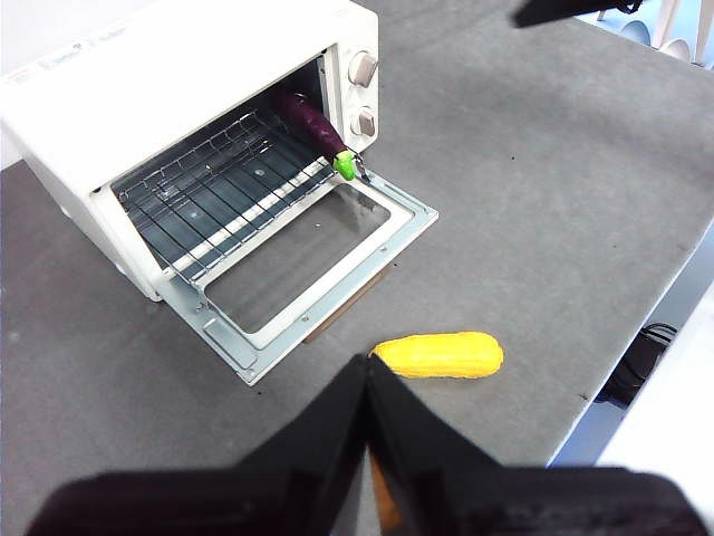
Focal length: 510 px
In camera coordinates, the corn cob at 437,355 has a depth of 0.496 m.
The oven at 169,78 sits 0.490 m from the camera.
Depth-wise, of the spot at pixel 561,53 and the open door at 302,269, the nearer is the open door at 302,269.
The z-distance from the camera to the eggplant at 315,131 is 0.581 m.
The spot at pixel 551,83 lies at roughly 0.800 m from the camera.
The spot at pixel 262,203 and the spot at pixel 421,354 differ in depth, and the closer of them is the spot at pixel 421,354.
